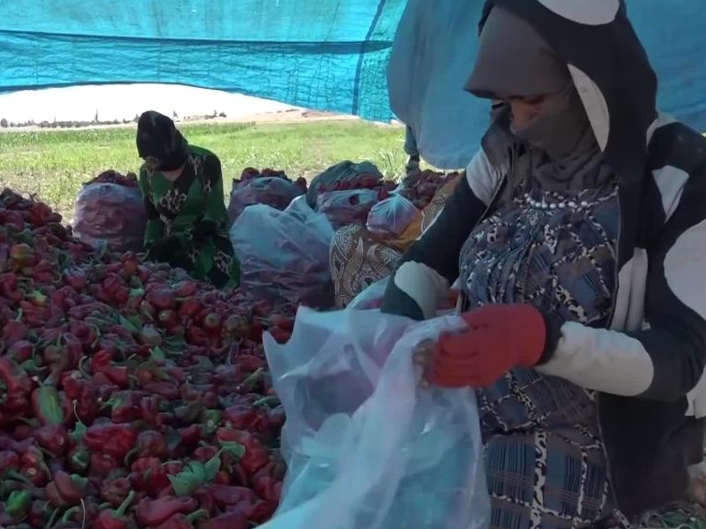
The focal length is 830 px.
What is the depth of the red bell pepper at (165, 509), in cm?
150.6
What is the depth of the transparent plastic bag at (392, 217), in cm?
308.0
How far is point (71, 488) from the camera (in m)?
1.55
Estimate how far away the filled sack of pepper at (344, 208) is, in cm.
370.9
